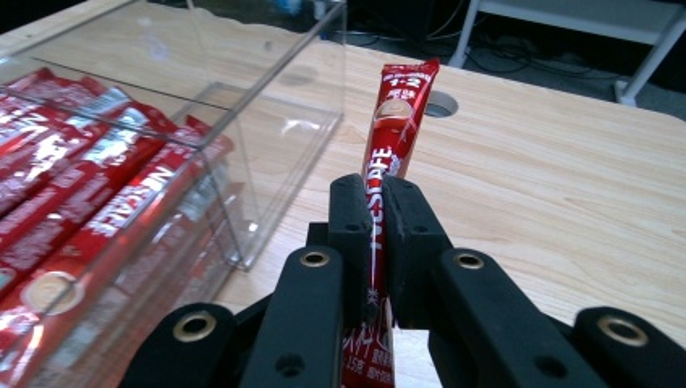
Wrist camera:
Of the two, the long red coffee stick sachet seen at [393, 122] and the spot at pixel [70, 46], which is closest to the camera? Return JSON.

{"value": "long red coffee stick sachet seen at [393, 122]"}

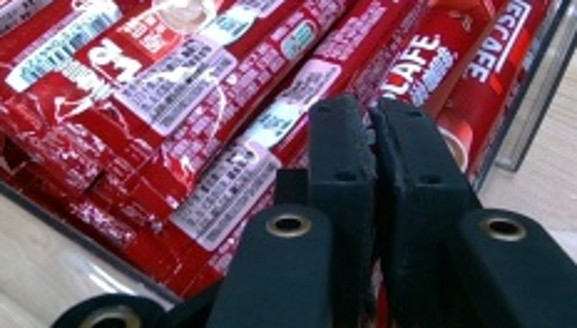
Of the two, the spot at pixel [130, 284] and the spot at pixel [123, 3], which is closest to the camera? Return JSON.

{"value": "spot at pixel [130, 284]"}

